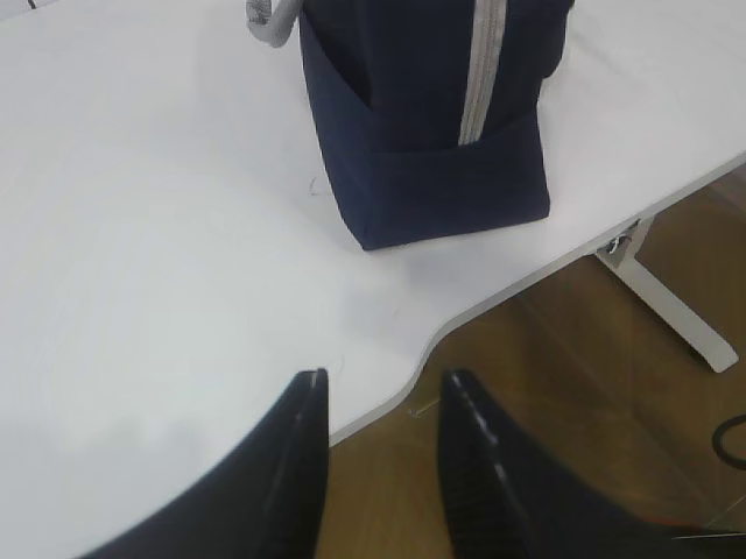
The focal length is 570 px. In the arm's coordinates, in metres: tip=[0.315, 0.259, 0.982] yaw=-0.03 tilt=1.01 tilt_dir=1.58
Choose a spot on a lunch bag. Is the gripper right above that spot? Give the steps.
Lunch bag: pixel (431, 129)
Going straight down, the gripper lands: below the picture
Offset right in the picture ~ 0.021 m
Offset up in the picture ~ 0.200 m
Picture right, in the arm's axes = (cos(yaw), sin(yaw)) = (cos(-0.03), sin(-0.03)) = (1.000, -0.030)
Picture up, in the arm's axes = (-sin(yaw), cos(yaw)) = (0.030, 1.000)
Move = offset right * picture right + offset up * picture up = 0.021 * (1.000, -0.030) + 0.200 * (0.030, 1.000) = (0.027, 0.199) m
Target = tip + move = (0.315, 0.259) + (0.027, 0.199) = (0.342, 0.458) m
Length of the move = sqrt(0.027**2 + 0.199**2) = 0.201 m
Lined up (within 0.02 m)? 0.201 >= 0.02, so no
